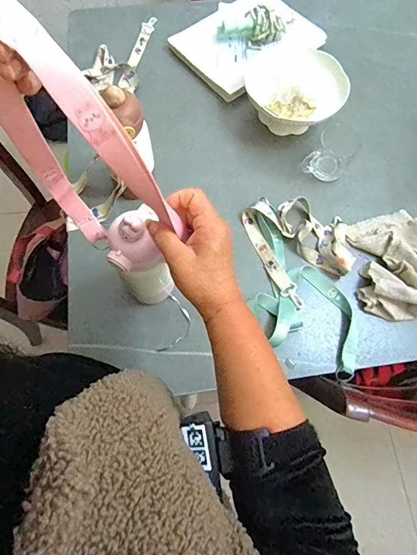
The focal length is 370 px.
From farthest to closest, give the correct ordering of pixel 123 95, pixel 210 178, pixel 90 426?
pixel 210 178, pixel 123 95, pixel 90 426

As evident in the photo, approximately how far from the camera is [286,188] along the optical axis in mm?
702

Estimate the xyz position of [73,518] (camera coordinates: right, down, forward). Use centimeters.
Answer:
(-5.3, 9.3, 15.4)

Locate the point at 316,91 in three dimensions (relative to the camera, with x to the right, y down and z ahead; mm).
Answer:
(206, -356, 675)

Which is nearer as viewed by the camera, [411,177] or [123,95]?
[123,95]

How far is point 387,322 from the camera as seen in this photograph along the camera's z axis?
0.626 meters

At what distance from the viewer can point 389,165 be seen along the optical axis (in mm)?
727

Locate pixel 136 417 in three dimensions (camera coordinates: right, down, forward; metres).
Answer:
(-0.046, 0.087, 0.244)

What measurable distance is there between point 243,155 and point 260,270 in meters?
0.243

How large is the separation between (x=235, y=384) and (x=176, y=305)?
29.7 centimetres

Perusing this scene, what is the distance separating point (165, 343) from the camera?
60.4 centimetres

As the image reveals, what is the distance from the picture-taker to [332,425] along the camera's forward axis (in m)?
1.426

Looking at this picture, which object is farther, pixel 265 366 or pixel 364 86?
pixel 364 86

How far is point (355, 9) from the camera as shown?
84.6cm

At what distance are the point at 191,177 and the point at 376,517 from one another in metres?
1.315

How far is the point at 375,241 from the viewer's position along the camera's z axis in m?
0.650

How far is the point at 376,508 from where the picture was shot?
53.16 inches

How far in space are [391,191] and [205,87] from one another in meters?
0.441

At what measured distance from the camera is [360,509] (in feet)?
4.505

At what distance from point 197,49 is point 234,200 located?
0.380m

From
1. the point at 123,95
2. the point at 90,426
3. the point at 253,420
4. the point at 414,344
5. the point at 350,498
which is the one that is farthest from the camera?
the point at 350,498

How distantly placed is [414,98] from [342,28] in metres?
0.255
